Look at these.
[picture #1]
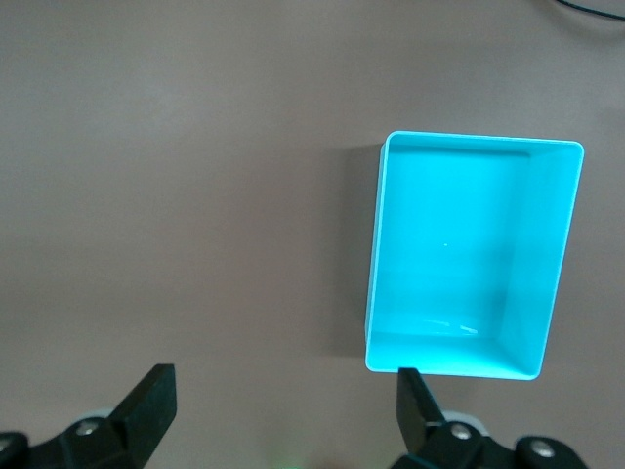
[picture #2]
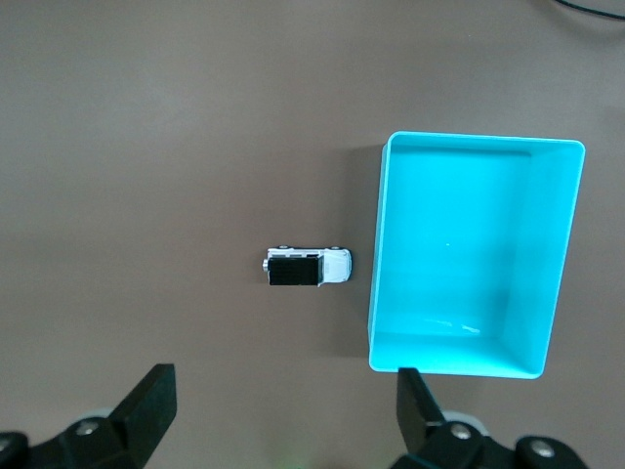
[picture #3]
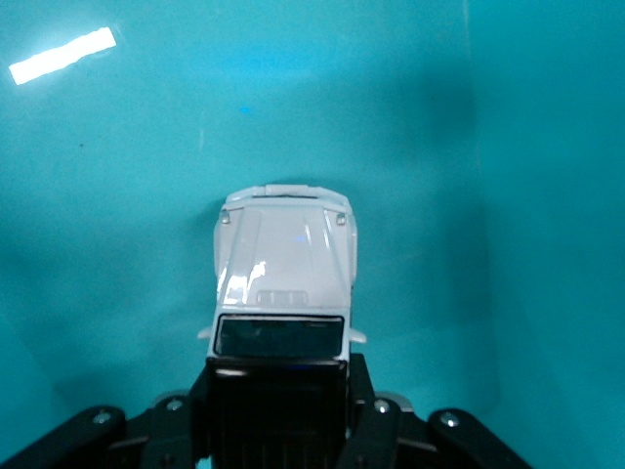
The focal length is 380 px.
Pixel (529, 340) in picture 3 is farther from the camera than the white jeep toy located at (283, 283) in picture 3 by 4.3 centimeters.
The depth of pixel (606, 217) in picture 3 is 11.5 centimeters.
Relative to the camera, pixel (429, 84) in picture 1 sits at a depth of 53.6 centimeters.
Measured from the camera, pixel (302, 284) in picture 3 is 12.9 centimeters away.
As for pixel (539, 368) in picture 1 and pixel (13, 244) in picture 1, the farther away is pixel (13, 244) in picture 1.
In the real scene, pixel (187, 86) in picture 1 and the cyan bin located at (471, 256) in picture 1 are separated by 49.5 centimeters, point to point.
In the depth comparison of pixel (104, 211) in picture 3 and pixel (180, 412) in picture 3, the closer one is pixel (180, 412) in picture 3.
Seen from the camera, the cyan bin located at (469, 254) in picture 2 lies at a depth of 58.8 centimeters.
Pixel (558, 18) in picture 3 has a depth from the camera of 11.2 centimeters.
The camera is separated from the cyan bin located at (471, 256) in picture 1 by 58.7 centimeters.
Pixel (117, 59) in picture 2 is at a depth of 53.9 centimeters.
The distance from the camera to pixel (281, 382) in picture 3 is 11.8 centimeters.
